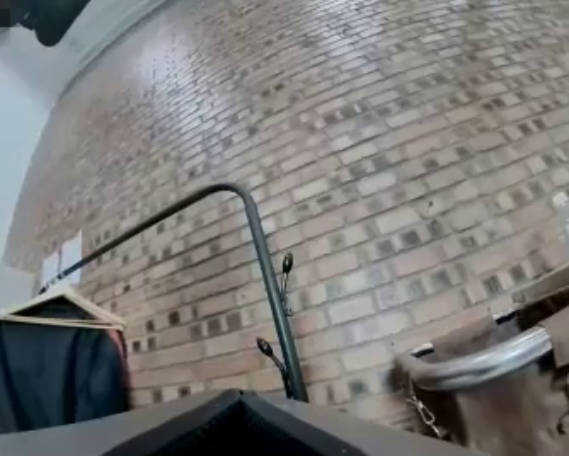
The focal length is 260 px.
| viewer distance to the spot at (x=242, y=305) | 71 cm |
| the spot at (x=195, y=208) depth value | 92 cm |
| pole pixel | (x=285, y=336) |
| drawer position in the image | not found |
